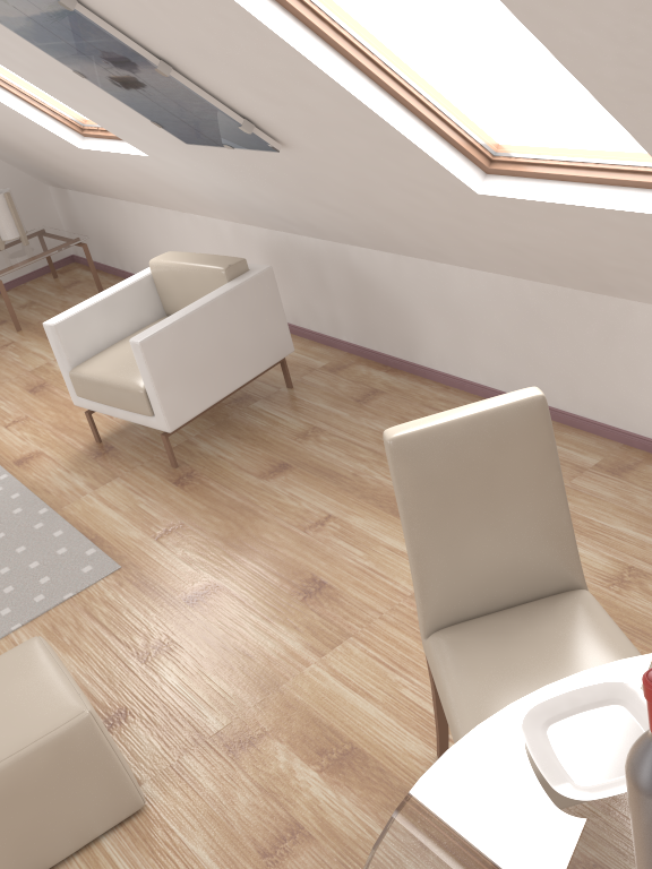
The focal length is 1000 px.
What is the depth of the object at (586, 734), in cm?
162.4
